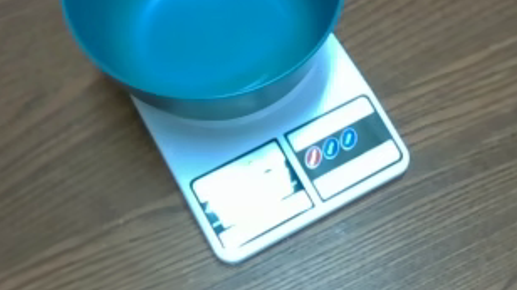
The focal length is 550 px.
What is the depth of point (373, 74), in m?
0.423
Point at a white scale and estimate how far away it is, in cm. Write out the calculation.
Location: (271, 168)
Opposite edges: (179, 185), (366, 86)
Size in pixels = √((366 - 179)² + (185 - 86)²) = 212 px
Actual size ≈ 15.0 cm
Distance from the camera = focal length · actual size / size in pixels = 550 · 15.0 / 212 = 38.9 cm
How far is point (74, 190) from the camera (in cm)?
38.3
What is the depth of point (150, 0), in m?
0.382
